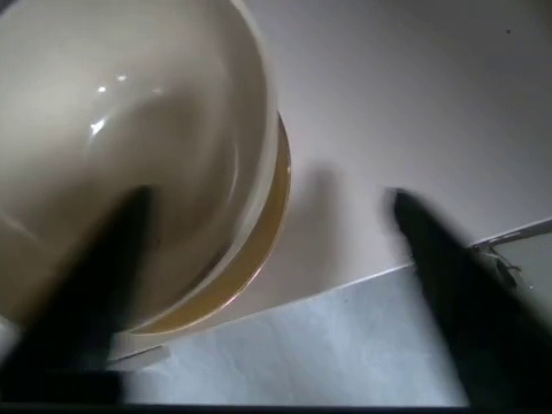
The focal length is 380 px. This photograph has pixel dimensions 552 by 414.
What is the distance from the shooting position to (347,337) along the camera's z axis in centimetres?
59.6

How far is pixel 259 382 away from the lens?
60.7 centimetres

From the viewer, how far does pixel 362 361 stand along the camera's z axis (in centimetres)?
58.6

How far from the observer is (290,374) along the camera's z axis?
601 mm

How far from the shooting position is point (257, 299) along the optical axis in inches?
20.37

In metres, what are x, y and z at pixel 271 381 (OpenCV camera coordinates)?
(-0.008, 0.281, 0.604)

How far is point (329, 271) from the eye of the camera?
1.655ft

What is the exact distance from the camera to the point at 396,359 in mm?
578

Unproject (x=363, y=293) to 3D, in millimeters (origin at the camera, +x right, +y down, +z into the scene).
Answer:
(136, 137, 604)

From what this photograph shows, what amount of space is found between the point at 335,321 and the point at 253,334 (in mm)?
136

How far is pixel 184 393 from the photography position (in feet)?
2.046

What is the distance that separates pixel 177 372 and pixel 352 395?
0.290m

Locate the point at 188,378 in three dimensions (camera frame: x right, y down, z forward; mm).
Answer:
(-151, 293, 627)

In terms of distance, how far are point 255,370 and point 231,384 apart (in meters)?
0.047

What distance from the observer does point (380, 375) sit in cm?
57.8
